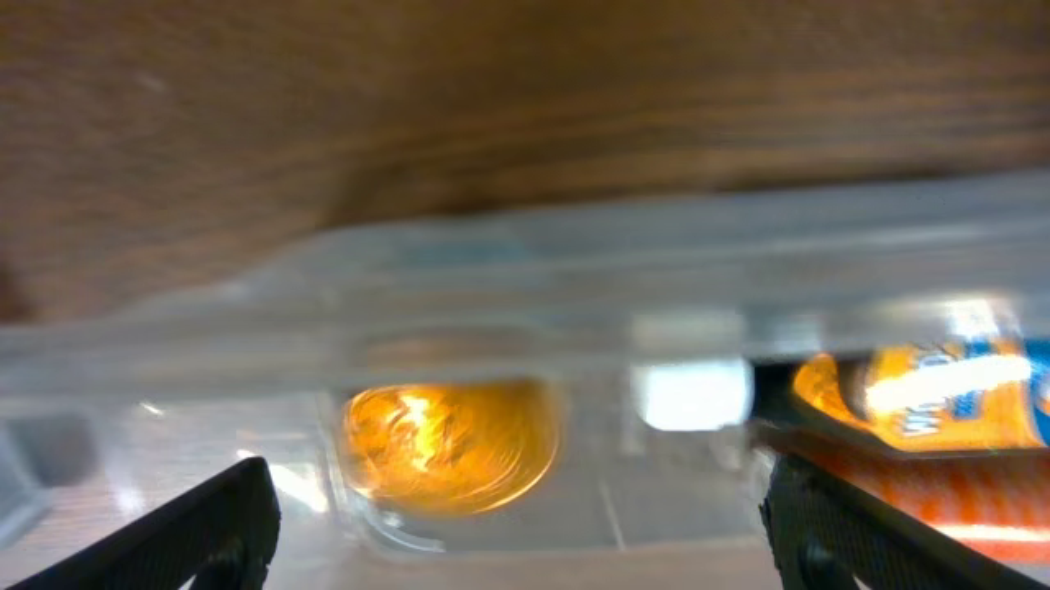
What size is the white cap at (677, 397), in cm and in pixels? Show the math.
Physical size: about 2.6 cm
Edges: (635, 401), (752, 391)
Size in pixels = sqrt((752 - 635)^2 + (401 - 391)^2) = 117 px
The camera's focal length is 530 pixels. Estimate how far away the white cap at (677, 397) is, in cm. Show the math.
Distance from the camera = focal length * physical size / size in pixels = 530 * 2.6 / 117 = 11.8 cm
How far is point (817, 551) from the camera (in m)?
0.080
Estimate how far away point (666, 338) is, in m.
0.150
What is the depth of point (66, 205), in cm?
14.0
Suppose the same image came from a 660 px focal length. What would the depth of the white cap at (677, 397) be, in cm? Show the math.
Distance from the camera = focal length * physical size / size in pixels = 660 * 2.6 / 117 = 14.7 cm
